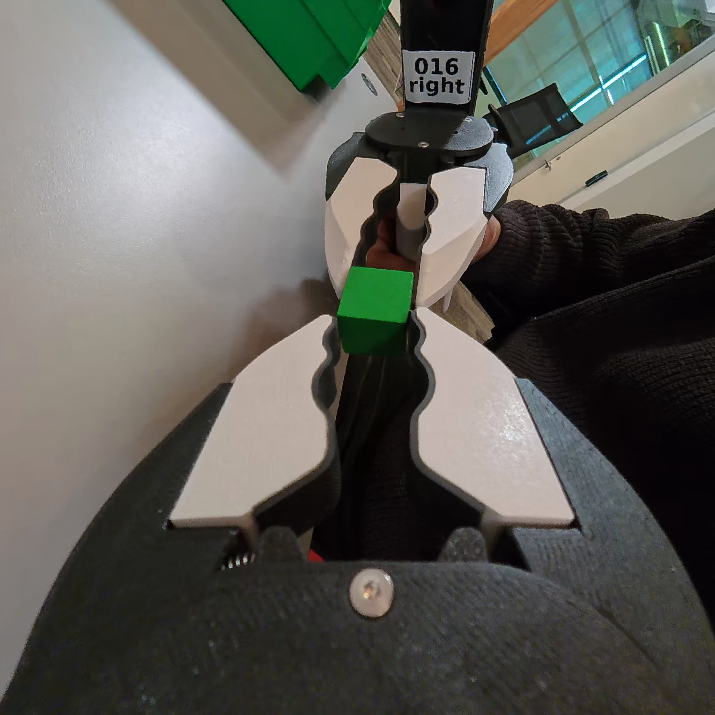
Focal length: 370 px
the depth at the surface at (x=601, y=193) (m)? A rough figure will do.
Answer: approx. 2.54 meters
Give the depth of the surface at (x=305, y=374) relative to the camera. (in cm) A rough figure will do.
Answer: approx. 10 centimeters
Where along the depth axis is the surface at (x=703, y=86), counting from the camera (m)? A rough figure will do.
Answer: approx. 2.51 meters
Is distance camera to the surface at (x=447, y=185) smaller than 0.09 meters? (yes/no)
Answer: no
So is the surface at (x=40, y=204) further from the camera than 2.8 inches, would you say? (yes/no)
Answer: yes
